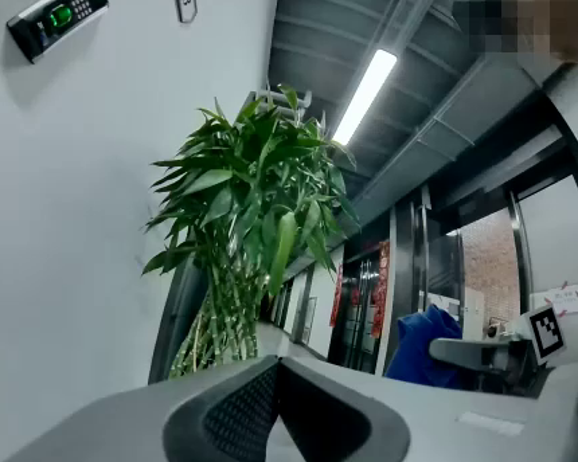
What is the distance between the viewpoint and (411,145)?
6.892 ft

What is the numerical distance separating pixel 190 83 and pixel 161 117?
0.715ft

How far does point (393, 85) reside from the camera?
1841 millimetres

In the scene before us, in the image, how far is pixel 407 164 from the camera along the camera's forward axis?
237.1 cm

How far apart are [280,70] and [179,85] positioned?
1.902 m

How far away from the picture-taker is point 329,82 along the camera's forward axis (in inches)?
79.57

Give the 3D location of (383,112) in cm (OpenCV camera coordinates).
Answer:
(111.8, -142.4, 217.4)

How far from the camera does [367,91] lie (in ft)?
5.784

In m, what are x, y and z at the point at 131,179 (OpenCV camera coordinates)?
(-0.443, -0.160, 0.482)

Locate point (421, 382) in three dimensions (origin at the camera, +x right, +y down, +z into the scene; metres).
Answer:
(0.160, 0.171, 0.176)

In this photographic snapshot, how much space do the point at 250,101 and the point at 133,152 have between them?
1.394 metres

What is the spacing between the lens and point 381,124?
92.14 inches

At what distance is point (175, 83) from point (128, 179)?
36.8 cm

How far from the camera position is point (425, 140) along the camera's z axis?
1.978 meters

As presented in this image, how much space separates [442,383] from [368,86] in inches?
89.47

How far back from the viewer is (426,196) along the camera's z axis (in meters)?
2.750

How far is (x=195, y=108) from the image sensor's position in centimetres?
74.4
